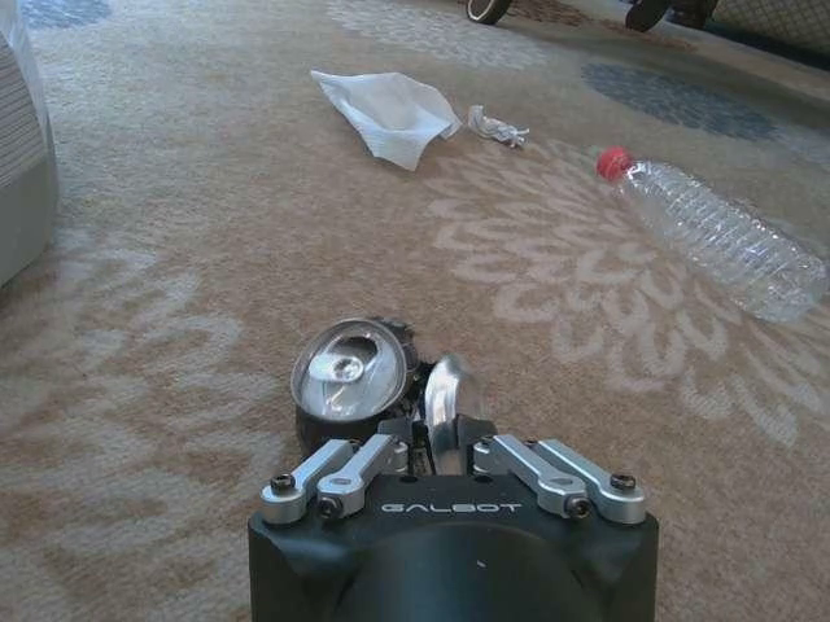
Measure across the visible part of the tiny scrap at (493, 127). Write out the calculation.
True size ≈ 7.3 cm
Edge pixels: (468, 114), (523, 142)
Size in pixels = sqrt((523 - 468)^2 + (142 - 114)^2) = 62 px
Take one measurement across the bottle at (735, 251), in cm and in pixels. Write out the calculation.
True size ≈ 23.6 cm
Edge pixels: (599, 157), (811, 304)
Size in pixels = sqrt((811 - 599)^2 + (304 - 157)^2) = 258 px
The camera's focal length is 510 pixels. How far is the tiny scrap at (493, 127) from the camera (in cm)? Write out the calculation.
Distance from the camera = focal length * true size / size in pixels = 510 * 7.3 / 62 = 60.0 cm
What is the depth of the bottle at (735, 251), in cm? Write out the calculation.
Distance from the camera = focal length * true size / size in pixels = 510 * 23.6 / 258 = 46.7 cm
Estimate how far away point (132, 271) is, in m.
0.313
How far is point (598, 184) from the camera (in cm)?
55.8
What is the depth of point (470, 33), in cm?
103.8
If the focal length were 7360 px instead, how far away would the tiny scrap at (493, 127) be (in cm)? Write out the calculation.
Distance from the camera = focal length * true size / size in pixels = 7360 * 7.3 / 62 = 866.6 cm
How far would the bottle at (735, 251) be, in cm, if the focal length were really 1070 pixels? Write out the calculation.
Distance from the camera = focal length * true size / size in pixels = 1070 * 23.6 / 258 = 97.9 cm
